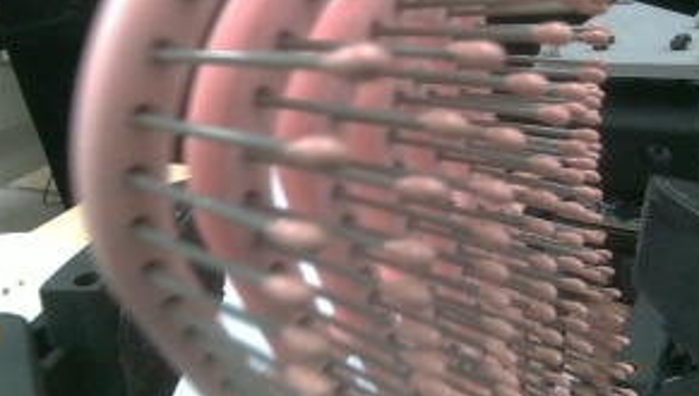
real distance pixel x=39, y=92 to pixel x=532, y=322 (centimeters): 141.3
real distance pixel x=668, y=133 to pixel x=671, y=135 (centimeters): 0.1
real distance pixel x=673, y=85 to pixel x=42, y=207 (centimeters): 212.5
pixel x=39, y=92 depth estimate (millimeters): 1257
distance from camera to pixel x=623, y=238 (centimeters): 15.9
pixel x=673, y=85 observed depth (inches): 5.7
